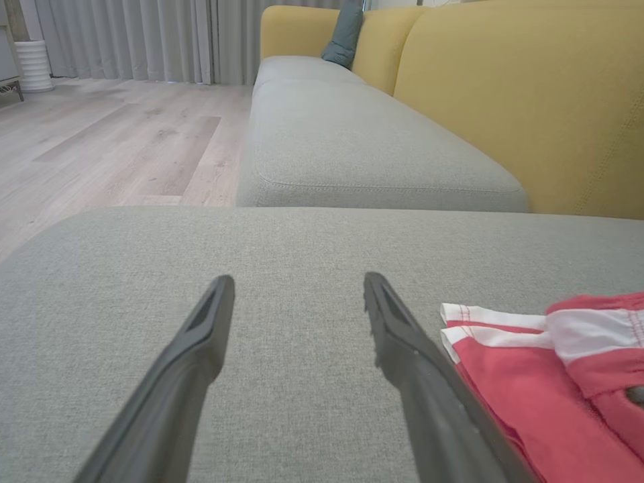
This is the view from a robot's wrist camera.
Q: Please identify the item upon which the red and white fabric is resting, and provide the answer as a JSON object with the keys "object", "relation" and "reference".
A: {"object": "red and white fabric", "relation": "on", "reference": "grey seat cushion"}
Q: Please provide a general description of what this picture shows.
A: The picture shows two dark gripper fingers above a grey upholstered seat with a red and white piece of fabric on it, with a yellow backrest, a wooden-looking floor and grey curtains beyond.
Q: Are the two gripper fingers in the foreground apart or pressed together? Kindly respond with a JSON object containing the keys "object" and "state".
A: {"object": "gripper fingers", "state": "apart"}
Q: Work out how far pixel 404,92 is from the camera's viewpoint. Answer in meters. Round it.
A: Roughly 1.40 meters.
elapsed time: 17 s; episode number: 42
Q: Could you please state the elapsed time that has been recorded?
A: The recorded elapsed time is 17 s.
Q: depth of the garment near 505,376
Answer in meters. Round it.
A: Roughly 0.21 meters.
